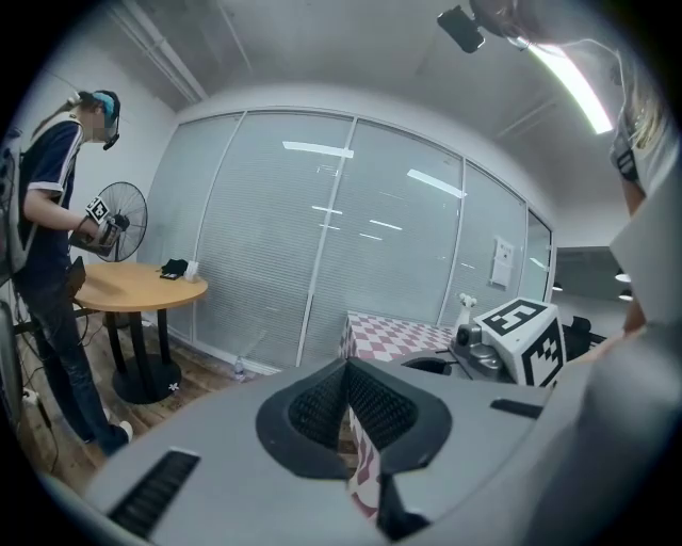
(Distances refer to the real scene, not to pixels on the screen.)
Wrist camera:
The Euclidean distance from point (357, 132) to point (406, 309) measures 1.532 metres.
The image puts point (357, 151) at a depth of 1.109 metres.
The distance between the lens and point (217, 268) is 1.123 metres.
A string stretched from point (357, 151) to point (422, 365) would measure 1.452 metres.
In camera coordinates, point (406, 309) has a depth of 1.213 metres.
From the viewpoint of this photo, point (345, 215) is 1.144 metres away.
